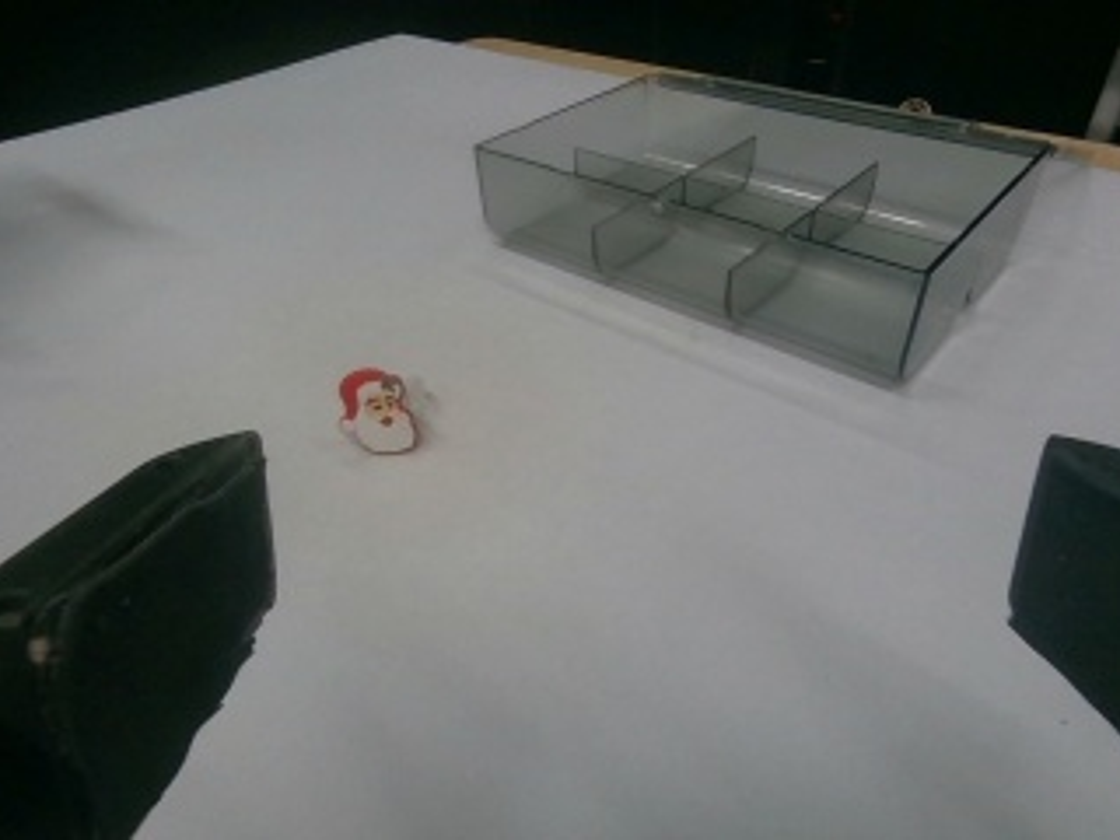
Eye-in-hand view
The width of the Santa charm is 19 mm.
